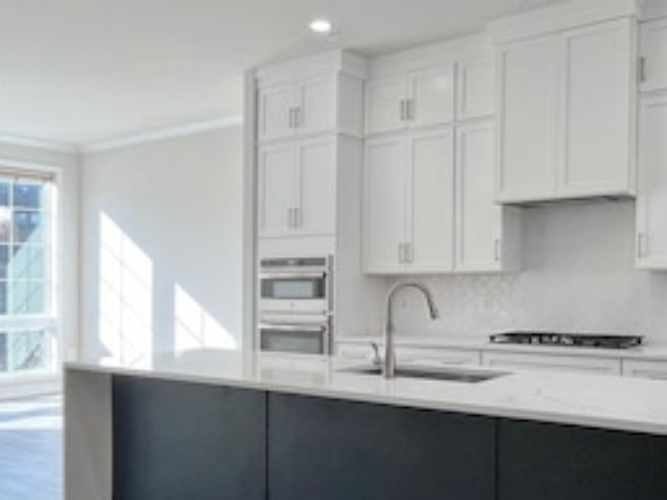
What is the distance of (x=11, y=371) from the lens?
873 centimetres

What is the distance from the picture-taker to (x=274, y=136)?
581cm

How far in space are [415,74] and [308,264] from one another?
5.17ft

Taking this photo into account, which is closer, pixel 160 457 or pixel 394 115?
pixel 160 457

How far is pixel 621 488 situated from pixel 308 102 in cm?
409

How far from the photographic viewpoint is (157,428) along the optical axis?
368cm

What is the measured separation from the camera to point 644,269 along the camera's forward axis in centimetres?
427

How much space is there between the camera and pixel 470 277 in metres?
5.30

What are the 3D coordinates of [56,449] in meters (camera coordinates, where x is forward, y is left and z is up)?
(5.75, 2.03, -1.50)

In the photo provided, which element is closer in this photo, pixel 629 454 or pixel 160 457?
pixel 629 454

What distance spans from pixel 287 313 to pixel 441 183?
60.5 inches

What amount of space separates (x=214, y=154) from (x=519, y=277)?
3.92m

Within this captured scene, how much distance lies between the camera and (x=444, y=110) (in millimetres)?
5139

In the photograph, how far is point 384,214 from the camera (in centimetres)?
544

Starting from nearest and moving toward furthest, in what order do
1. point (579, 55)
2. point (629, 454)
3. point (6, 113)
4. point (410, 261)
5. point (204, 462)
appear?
1. point (629, 454)
2. point (204, 462)
3. point (579, 55)
4. point (410, 261)
5. point (6, 113)

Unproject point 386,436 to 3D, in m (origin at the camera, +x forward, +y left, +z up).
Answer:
(2.70, -0.21, -0.69)

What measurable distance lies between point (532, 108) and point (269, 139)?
2.16m

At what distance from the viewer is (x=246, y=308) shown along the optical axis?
5947 millimetres

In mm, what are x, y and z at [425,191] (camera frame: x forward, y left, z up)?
(5194, -675, 405)

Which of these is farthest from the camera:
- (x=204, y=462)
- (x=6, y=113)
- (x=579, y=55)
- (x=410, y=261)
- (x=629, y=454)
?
(x=6, y=113)

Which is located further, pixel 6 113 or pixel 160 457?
pixel 6 113

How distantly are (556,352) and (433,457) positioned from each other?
6.03 ft

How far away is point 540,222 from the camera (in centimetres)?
492
